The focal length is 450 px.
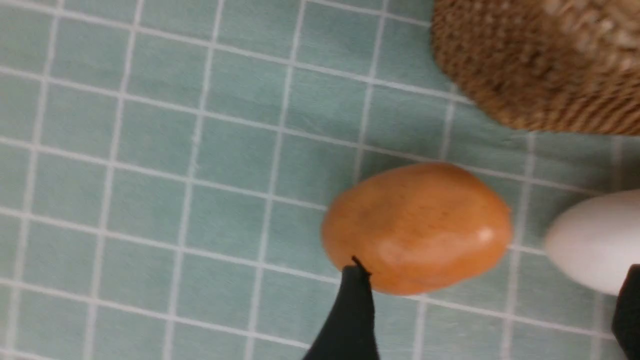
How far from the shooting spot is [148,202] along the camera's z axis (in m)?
0.267

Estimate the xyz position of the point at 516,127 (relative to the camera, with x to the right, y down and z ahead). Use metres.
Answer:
(0.106, -0.032, 0.248)

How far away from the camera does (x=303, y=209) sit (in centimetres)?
26.3

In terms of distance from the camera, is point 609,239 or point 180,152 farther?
point 180,152

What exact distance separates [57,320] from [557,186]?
0.299 meters

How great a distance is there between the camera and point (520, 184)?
25.8cm

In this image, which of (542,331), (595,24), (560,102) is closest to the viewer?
(595,24)

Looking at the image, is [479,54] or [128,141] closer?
[479,54]

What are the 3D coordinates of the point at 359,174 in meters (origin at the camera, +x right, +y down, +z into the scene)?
(0.021, -0.006, 0.263)

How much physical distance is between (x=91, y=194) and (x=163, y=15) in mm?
116

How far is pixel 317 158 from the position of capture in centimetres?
26.5

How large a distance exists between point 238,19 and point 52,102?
0.400 feet

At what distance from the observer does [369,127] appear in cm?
26.5

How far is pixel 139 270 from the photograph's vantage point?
0.870 feet

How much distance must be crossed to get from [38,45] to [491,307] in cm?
30.7

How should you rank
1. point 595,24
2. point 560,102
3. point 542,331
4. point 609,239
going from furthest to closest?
point 542,331 → point 609,239 → point 560,102 → point 595,24

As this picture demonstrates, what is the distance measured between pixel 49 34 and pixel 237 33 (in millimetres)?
114

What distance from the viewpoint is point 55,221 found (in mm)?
269

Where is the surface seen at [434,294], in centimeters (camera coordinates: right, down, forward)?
(6.3, 6.1, 25.5)

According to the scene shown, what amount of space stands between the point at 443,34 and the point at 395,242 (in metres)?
0.116

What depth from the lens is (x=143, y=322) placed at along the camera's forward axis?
26.3 cm

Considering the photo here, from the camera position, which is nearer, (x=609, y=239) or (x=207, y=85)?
(x=609, y=239)

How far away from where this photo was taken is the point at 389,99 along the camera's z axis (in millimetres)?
266
